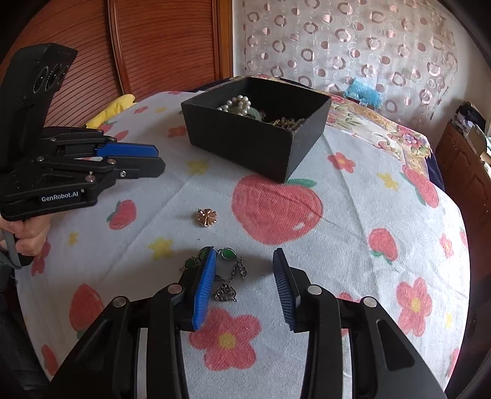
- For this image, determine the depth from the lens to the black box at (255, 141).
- 15.4cm.
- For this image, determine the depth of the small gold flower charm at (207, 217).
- 14.6cm.
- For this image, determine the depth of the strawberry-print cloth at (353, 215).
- 15.0cm.
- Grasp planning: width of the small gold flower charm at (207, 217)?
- 1.6cm.
